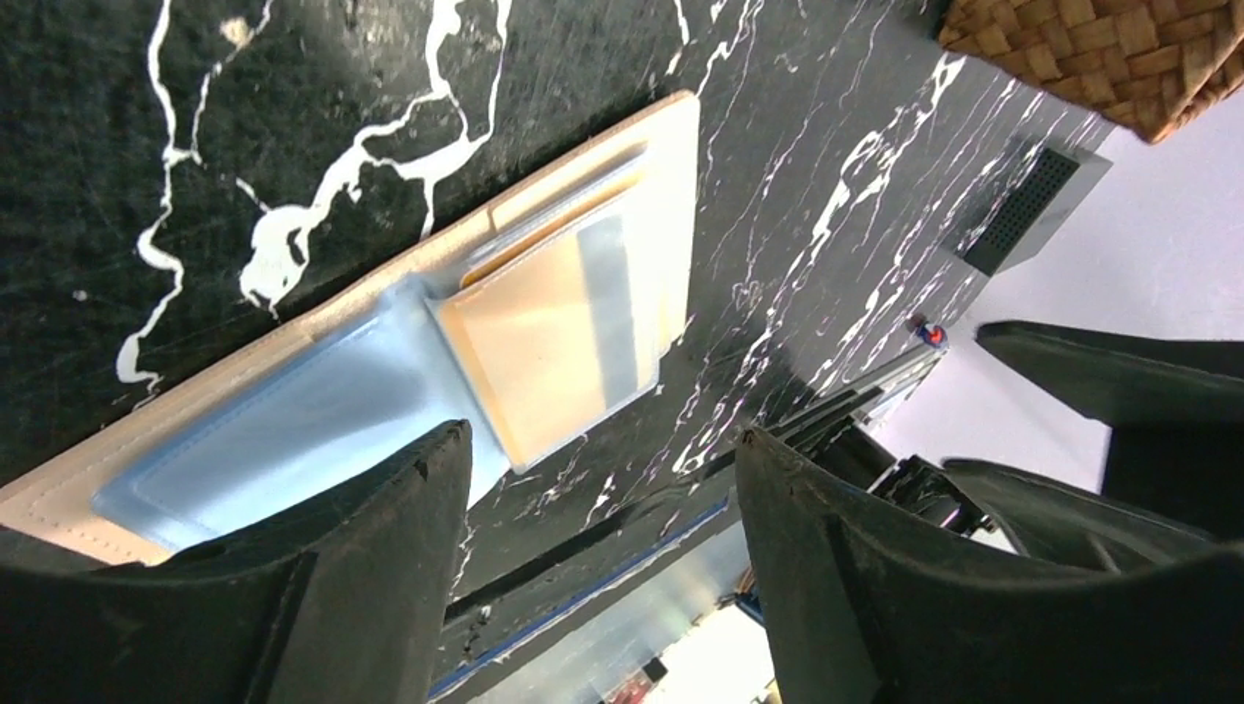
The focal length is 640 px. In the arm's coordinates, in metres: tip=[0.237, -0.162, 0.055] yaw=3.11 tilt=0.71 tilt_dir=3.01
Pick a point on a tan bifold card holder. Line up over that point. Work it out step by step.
Tan bifold card holder: pixel (506, 329)
Spot straight below the gripper: (530, 360)
Offset right in the picture ≈ -0.005 m
Offset up in the picture ≈ 0.016 m
Picture right, in the arm's axes = (cos(yaw), sin(yaw)) = (cos(3.11), sin(3.11)) = (-1.000, 0.032)
Picture up, in the arm's axes = (-sin(yaw), cos(yaw)) = (-0.032, -1.000)
Move = offset right * picture right + offset up * picture up = -0.005 * (-1.000, 0.032) + 0.016 * (-0.032, -1.000) = (0.004, -0.016) m
Goal = tip + move = (0.237, -0.162) + (0.004, -0.016) = (0.241, -0.178) m
Distance to move = sqrt(0.004^2 + (-0.016)^2) = 0.016 m
Lined up before moving (within 0.02 m)? 0.016 < 0.02, so yes
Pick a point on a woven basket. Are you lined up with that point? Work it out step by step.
Woven basket: pixel (1137, 59)
Spot straight below the gripper: (530, 360)
Offset right in the picture ≈ 0.187 m
Offset up in the picture ≈ 0.035 m
Picture right, in the arm's axes = (cos(yaw), sin(yaw)) = (cos(3.11), sin(3.11)) = (-1.000, 0.032)
Picture up, in the arm's axes = (-sin(yaw), cos(yaw)) = (-0.032, -1.000)
Move = offset right * picture right + offset up * picture up = 0.187 * (-1.000, 0.032) + 0.035 * (-0.032, -1.000) = (-0.188, -0.029) m
Goal = tip + move = (0.237, -0.162) + (-0.188, -0.029) = (0.049, -0.191) m
Distance to move = sqrt((-0.188)^2 + (-0.029)^2) = 0.190 m
Lined up (within 0.02 m)? 0.190 >= 0.02, so no
